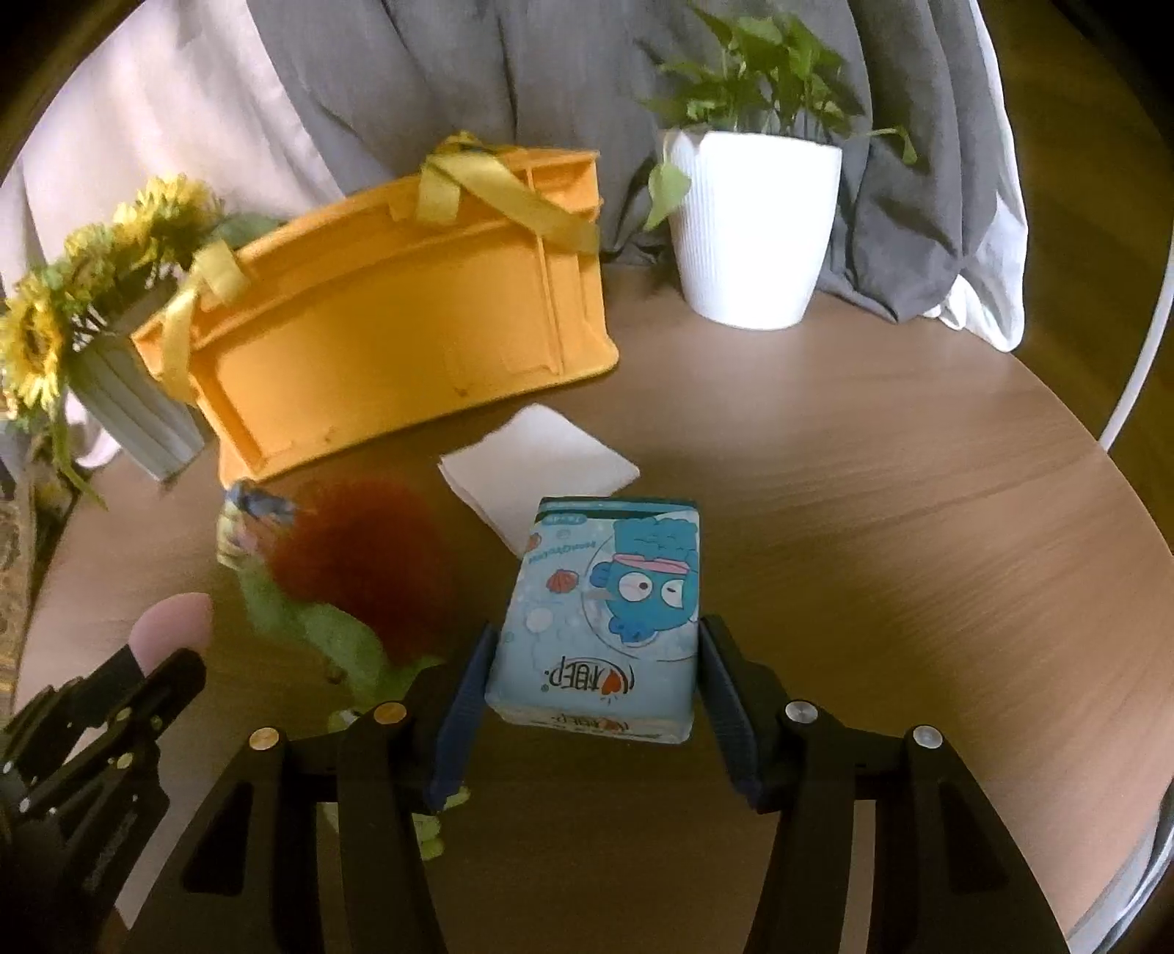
Measuring distance in pixels from the image's bottom edge, which of the light-blue tissue pack or the potted green plant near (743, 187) is farther?
Options: the potted green plant | the light-blue tissue pack
the potted green plant
Picture a shutter sliding down over the image from the top. Which gets covered first: the light-blue tissue pack or the potted green plant?
Options: the light-blue tissue pack | the potted green plant
the potted green plant
